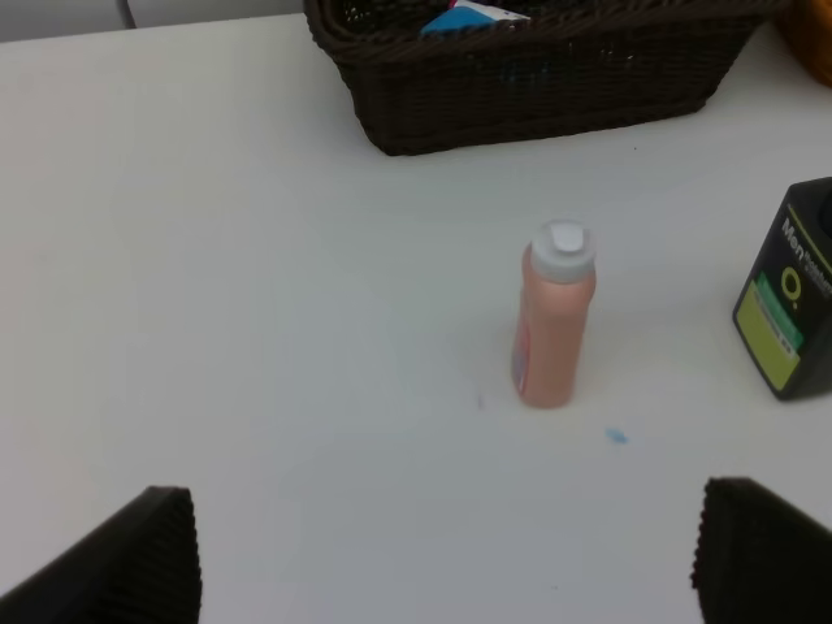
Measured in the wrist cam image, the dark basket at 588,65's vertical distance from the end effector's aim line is 0.026 m up.
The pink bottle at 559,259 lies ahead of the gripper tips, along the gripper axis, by 0.222 m.
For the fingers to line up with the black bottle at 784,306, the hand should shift 0.177 m to the right.
